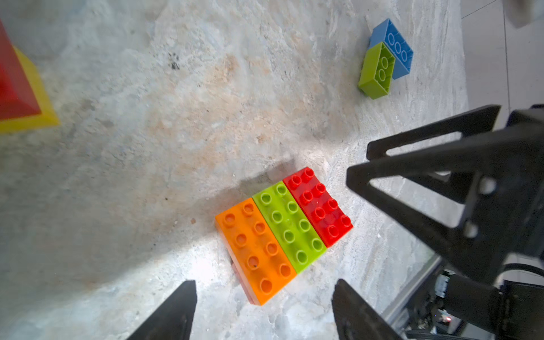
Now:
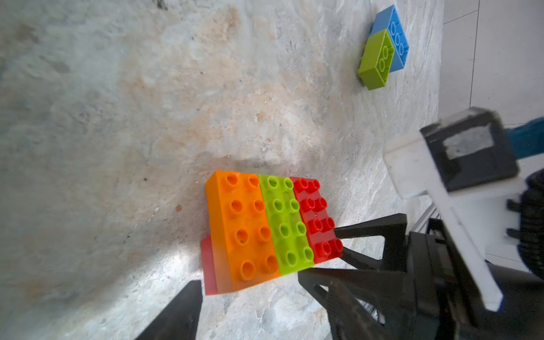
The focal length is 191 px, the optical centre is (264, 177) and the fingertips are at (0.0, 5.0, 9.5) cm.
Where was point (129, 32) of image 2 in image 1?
[152, 91]
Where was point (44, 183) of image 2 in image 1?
[97, 205]
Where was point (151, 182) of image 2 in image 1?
[171, 200]
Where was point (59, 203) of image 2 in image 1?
[106, 220]
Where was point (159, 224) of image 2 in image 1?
[177, 234]
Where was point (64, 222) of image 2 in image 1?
[110, 234]
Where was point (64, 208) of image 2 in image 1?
[110, 223]
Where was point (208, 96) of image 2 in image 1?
[213, 128]
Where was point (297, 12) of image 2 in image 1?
[289, 45]
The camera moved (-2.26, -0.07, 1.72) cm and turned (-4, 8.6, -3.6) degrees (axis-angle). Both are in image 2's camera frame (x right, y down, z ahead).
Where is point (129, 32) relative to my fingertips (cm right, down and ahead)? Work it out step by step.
Same point in image 1: (152, 91)
Lens distortion: small, but non-square pixels can throw off triangulation
Depth by eye: about 9.4 cm
Right of the camera: about -6.7 cm
Down from the camera: about -6.7 cm
From the fingertips = (right, down, depth) - fingertips = (-6.7, -6.7, 9.4) - (0.0, 5.0, 9.5) = (-6.7, -11.7, -0.1) cm
Between the fingers? no
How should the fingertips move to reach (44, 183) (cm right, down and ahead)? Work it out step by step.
Same point in image 1: (97, 205)
Lens distortion: small
Corrected for the turn = (97, 205) rotated by (4, -8.6, 3.6) degrees = (38, 182)
Disparity in x = 38 - 44 = -6 px, too small to triangulate
Depth by eye: about 8.1 cm
Right of the camera = (x - centre x) * depth / focal length = (44 - 264) * 8.1 / 191 = -9.3 cm
Down from the camera = (y - centre y) * depth / focal length = (183 - 177) * 8.1 / 191 = 0.3 cm
From the fingertips = (right, down, depth) - fingertips = (-9.3, 0.3, 8.1) - (0.0, 5.0, 9.5) = (-9.3, -4.7, -1.4) cm
Between the fingers? no
